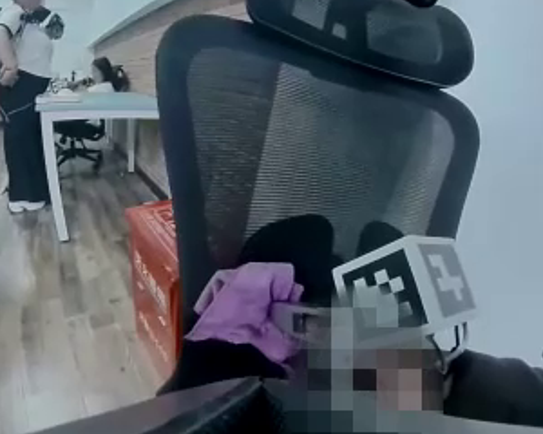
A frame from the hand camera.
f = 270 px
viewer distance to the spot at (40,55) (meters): 1.204
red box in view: yes
